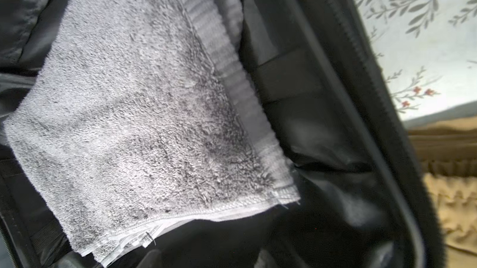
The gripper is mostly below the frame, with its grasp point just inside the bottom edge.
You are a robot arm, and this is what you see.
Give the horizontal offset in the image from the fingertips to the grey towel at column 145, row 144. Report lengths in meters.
left 0.055 meters
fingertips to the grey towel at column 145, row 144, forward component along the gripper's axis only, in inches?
3.9 inches
